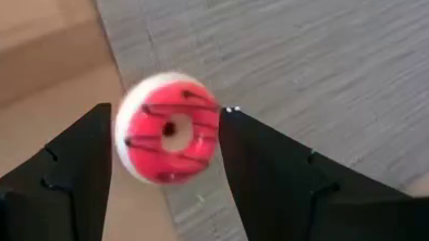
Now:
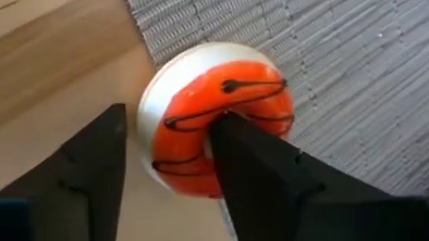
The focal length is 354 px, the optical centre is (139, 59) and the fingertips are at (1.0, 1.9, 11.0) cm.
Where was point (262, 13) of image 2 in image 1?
[201, 52]
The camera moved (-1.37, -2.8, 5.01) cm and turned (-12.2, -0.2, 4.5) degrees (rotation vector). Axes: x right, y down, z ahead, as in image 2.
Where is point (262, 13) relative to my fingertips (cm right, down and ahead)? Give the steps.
Same point in image 1: (201, 52)
Lens distortion: small
With the camera's turn undone = (201, 52) rotated by (12.2, 0.2, -4.5) degrees = (200, -30)
Parallax in x = 200 − 262 = -62 px
Pixels from centre = 200 − 139 = 61 px
Depth = (focal length × move right − pixels from centre × move ahead) / parallax = (354 × (-1.37) − 61 × 5.01) / (-62) = (-484.98 − 305.61) / (-62) = -790.59 / (-62) = 12.8 cm
Right of the camera = (x − centre x) × depth / focal length = (262 − 139) × 12.8 / 354 = 4.4 cm
Down from the camera = (y − centre y) × depth / focal length = (13 − 59) × 12.8 / 354 = -1.7 cm
Offset = (right, down, depth) − fingertips = (4.4, -1.7, 12.8) − (1.0, 1.9, 11.0) = (3.4, -3.6, 1.8) cm
Between the fingers? no
